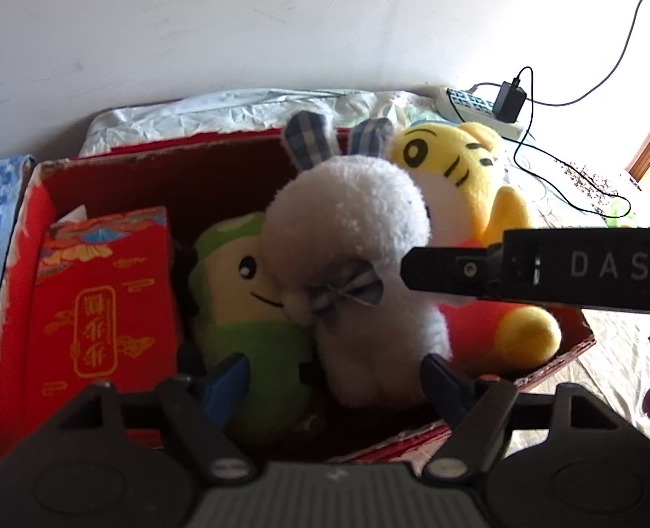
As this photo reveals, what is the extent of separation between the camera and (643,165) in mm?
1039

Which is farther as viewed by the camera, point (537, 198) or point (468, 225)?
point (537, 198)

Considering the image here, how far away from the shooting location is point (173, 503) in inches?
1.79

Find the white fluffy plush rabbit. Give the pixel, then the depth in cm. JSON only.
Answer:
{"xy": [354, 257], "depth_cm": 15.5}

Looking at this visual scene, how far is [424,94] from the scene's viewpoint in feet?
2.089

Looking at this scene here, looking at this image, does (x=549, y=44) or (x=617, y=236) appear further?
(x=549, y=44)

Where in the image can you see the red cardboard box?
(15, 247)

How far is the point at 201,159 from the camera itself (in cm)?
21.6

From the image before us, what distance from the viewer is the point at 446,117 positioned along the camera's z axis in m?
0.585

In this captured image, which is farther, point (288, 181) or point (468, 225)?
point (288, 181)

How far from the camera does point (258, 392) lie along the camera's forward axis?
0.549 ft

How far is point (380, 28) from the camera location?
508 millimetres

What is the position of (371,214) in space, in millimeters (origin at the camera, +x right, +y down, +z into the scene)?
(20, -21, 155)

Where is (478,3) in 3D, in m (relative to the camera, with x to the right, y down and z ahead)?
(0.265, -0.465, 0.495)

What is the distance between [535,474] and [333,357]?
13.4 cm

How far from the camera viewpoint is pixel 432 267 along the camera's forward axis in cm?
13.6

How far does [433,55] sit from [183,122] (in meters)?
0.445

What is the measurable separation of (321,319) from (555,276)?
0.119 m
